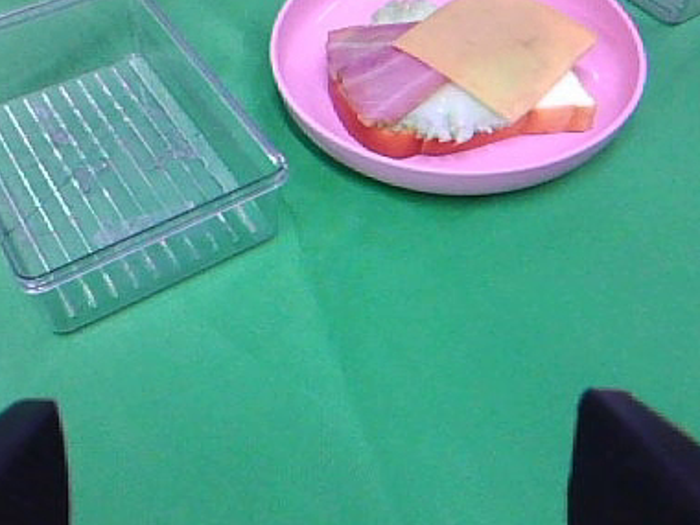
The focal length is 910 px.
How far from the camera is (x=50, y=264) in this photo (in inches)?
17.76

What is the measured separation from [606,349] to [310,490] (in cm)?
15.3

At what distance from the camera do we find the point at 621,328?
1.424ft

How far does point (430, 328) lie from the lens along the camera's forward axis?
432mm

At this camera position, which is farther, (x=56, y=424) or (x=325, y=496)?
(x=325, y=496)

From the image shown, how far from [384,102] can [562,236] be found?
4.64 inches

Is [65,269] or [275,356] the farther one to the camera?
[275,356]

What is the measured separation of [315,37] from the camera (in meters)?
0.544

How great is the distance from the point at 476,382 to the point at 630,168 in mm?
165

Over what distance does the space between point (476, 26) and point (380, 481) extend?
27.2 cm

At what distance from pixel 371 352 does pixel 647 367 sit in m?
0.125

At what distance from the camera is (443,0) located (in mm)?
571

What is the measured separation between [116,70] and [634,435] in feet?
1.611

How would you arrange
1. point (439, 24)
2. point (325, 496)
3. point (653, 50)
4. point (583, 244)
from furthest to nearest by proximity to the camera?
1. point (653, 50)
2. point (439, 24)
3. point (583, 244)
4. point (325, 496)

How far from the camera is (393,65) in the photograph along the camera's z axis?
1.657 feet

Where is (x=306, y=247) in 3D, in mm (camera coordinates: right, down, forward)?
(-22, -8, 461)

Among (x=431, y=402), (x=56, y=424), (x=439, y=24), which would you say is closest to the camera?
(x=56, y=424)

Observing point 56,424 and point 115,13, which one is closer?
point 56,424

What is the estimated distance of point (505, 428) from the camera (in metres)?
0.401

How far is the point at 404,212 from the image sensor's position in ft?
1.564

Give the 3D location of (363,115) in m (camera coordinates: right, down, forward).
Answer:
(0.007, -0.079, 0.486)

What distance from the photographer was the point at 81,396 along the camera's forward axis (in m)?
0.406

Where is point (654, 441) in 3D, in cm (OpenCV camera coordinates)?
(3.3, 2.0, 10.3)
